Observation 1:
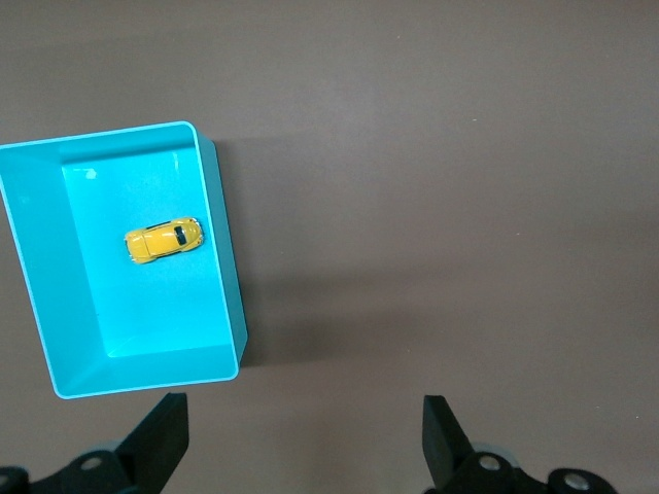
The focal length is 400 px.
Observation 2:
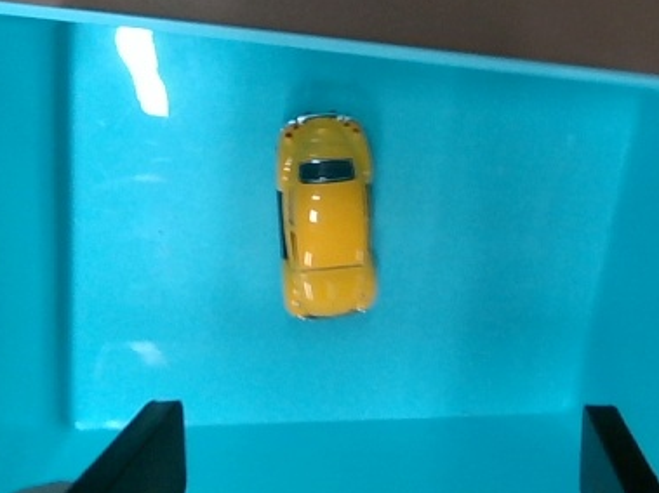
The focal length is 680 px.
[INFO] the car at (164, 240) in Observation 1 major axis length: 10.2 cm.
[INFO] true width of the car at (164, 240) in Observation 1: 4.2 cm.
